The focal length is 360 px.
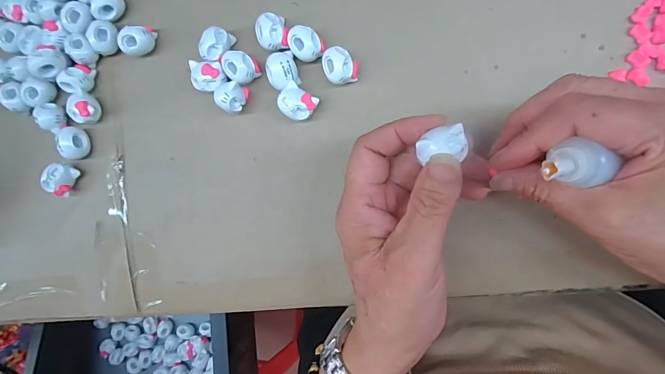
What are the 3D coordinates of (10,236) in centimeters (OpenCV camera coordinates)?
(-27.3, 4.2, 32.0)

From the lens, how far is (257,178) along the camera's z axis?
0.911ft

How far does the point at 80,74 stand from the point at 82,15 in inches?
1.86

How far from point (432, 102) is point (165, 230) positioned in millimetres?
224

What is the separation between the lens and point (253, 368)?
0.532 meters

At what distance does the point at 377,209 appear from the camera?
0.640 ft

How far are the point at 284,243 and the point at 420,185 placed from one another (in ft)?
0.429

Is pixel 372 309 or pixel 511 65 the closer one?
pixel 372 309

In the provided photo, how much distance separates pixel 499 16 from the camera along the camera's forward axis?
244mm

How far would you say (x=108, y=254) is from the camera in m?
0.300

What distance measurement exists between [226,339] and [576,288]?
0.358 meters

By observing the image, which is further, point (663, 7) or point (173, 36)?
point (173, 36)

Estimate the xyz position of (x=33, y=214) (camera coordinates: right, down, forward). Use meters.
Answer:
(-0.249, 0.023, 0.312)

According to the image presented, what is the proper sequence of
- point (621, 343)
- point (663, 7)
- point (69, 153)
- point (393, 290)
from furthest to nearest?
point (69, 153)
point (621, 343)
point (663, 7)
point (393, 290)

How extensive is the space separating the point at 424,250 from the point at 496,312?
15.1cm

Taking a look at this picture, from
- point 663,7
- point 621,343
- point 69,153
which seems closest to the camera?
point 663,7

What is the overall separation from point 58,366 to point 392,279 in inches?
22.03

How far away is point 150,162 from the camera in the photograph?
0.965 ft

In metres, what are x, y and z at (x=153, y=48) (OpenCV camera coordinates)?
(-0.142, -0.110, 0.290)

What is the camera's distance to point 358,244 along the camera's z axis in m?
0.191

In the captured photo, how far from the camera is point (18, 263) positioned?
316 mm

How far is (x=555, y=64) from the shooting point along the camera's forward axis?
23.4 cm

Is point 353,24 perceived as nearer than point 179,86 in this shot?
Yes
